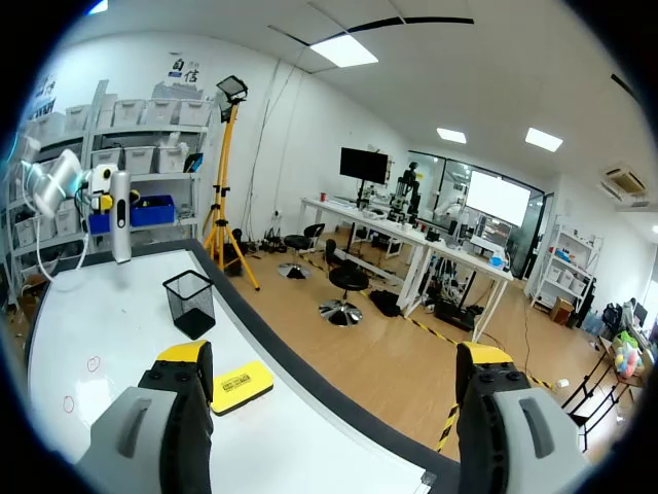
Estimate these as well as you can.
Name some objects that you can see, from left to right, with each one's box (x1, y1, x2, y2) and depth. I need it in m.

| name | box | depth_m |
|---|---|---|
| white storage bin | [157, 147, 186, 173] | 1.297 |
| black mesh pen holder | [162, 270, 215, 340] | 0.364 |
| white storage bin | [179, 100, 211, 127] | 1.245 |
| yellow whiteboard eraser | [211, 361, 273, 416] | 0.233 |
| black stool | [279, 223, 325, 279] | 2.111 |
| black stool | [319, 240, 369, 326] | 1.757 |
| black monitor | [340, 147, 388, 184] | 2.343 |

